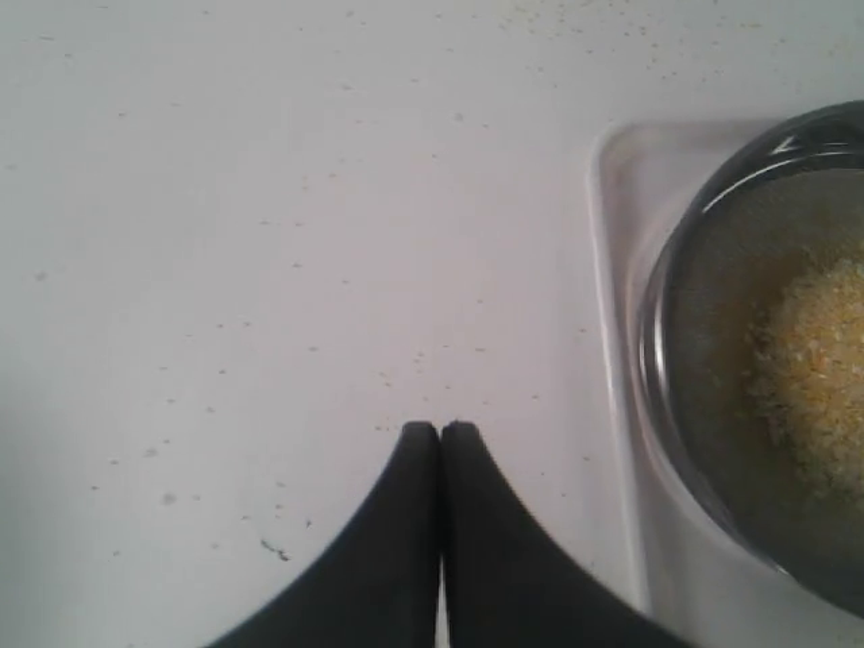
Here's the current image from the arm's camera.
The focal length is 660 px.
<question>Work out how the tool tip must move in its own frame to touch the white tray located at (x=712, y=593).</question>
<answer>0.115 metres right, then 0.142 metres down, then 0.117 metres forward</answer>
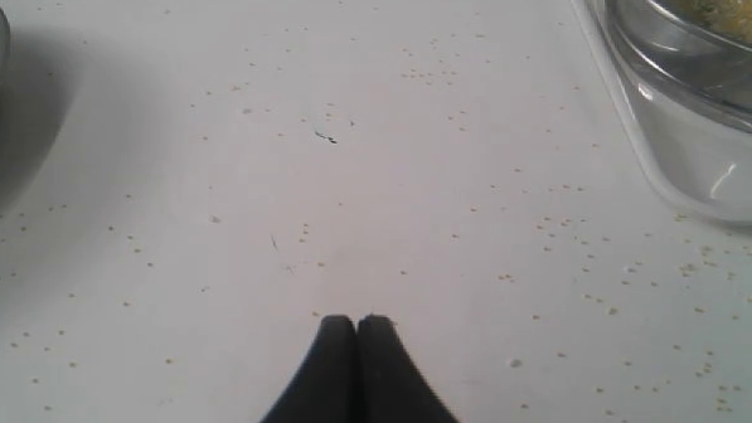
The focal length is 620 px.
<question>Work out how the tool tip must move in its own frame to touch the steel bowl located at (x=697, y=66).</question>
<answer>0.168 metres right, then 0.024 metres up, then 0.206 metres forward</answer>
